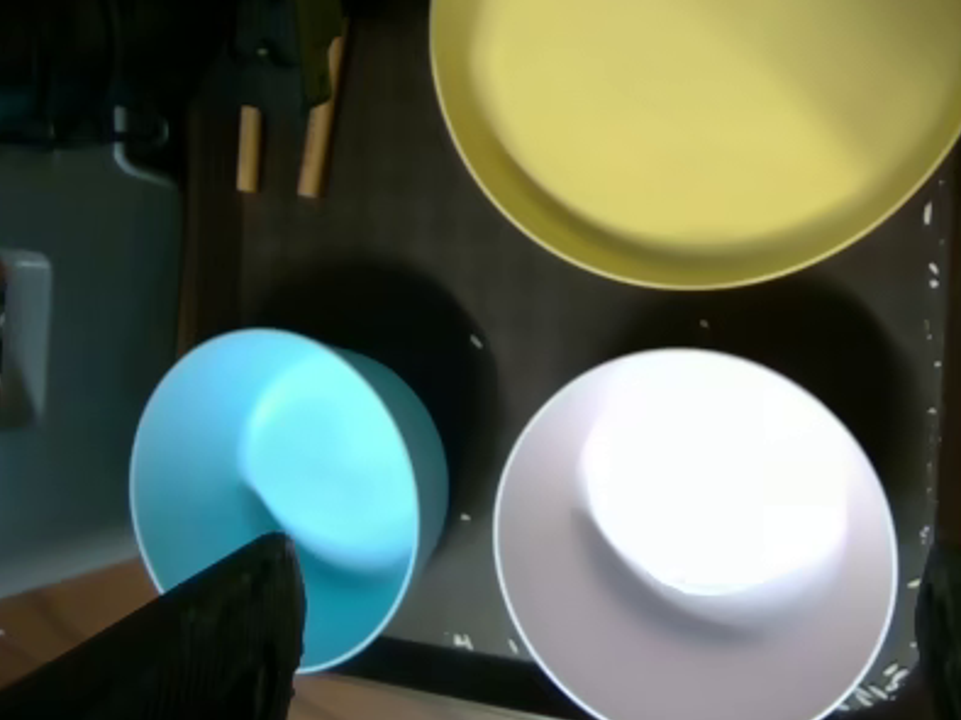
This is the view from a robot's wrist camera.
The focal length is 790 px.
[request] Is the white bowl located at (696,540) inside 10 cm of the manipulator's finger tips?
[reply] no
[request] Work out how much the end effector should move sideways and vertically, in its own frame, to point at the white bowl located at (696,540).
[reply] right 3.2 cm, then down 11.2 cm
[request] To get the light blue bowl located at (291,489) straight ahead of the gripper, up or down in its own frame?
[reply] down
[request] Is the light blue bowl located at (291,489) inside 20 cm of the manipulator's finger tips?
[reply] no
